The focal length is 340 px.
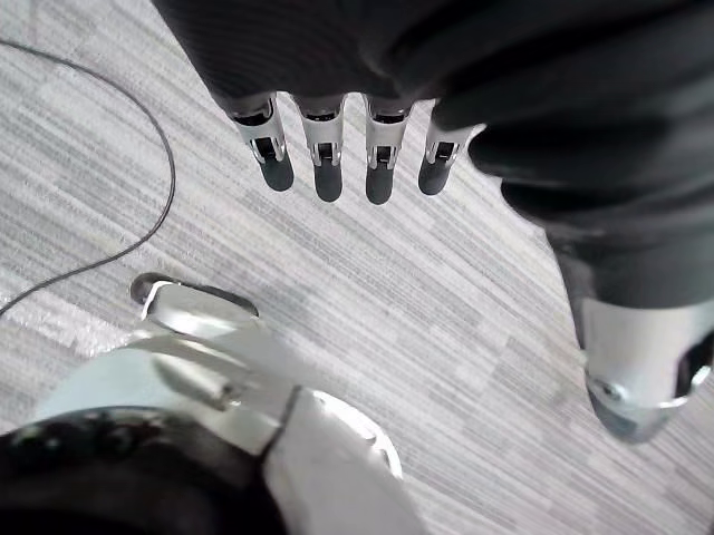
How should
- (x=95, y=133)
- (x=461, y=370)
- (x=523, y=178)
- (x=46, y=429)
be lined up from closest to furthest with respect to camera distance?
1. (x=523, y=178)
2. (x=46, y=429)
3. (x=95, y=133)
4. (x=461, y=370)

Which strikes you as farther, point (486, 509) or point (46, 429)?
point (486, 509)

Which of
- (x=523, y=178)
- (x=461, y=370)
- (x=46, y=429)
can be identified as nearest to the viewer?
(x=523, y=178)

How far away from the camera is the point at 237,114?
4.27 inches

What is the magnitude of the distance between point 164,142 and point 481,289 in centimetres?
62.6

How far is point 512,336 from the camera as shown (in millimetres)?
732

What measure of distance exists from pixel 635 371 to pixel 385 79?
9.9 centimetres

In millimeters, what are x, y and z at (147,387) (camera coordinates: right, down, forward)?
(-84, 42, 131)

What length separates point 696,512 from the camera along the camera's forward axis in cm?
89.5

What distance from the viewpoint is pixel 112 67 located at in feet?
1.669

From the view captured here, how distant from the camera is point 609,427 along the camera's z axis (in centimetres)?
11.6

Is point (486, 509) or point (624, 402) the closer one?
point (624, 402)

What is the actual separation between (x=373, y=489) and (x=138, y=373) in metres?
0.106

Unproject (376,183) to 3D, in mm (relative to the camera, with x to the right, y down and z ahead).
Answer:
(5, -48, 172)

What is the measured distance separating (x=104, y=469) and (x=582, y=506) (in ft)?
3.256

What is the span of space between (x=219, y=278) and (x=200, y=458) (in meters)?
0.472

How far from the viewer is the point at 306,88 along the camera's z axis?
0.083 m

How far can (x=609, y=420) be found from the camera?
113 millimetres

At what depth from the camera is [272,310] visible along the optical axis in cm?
56.7

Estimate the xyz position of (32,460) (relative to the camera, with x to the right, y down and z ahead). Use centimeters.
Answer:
(-9.2, 5.0, 9.2)

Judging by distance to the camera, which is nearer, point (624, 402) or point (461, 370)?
point (624, 402)

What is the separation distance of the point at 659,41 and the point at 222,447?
144 mm

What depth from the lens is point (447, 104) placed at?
0.071m
